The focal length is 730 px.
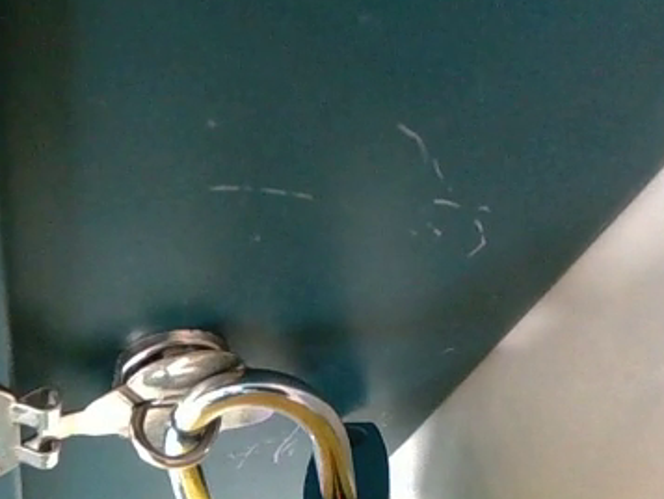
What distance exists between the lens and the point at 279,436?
108 mm

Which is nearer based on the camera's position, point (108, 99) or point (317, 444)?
point (108, 99)

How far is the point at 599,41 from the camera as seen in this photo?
0.200 ft

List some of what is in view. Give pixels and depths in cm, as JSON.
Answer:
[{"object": "dark box", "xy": [315, 77], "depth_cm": 5.7}, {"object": "padlock", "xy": [359, 473], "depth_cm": 9.3}, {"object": "silver shackle", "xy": [261, 404], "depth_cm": 8.1}]

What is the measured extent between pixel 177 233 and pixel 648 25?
1.73 inches

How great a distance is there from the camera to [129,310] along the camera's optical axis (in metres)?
0.074

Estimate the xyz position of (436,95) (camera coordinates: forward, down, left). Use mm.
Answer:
(61, -13, -9)

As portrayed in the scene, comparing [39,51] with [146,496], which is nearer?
[39,51]

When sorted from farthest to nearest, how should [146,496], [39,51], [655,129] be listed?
1. [146,496]
2. [655,129]
3. [39,51]

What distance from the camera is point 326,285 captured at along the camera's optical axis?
79 mm

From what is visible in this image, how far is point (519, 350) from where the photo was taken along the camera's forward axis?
9.9cm

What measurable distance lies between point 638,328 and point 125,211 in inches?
2.17

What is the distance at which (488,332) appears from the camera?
9.9 centimetres

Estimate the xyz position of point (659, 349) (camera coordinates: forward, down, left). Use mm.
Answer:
(76, 11, -35)

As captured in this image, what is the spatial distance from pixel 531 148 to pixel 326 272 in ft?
0.079

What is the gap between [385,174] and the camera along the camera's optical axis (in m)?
0.067

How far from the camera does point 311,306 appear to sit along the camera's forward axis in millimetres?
82
